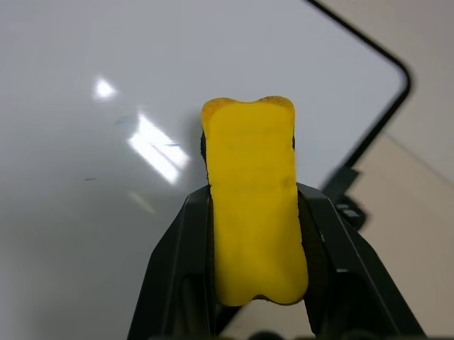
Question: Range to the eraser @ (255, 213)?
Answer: 8.1cm

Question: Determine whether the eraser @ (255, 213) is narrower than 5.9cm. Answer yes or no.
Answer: yes

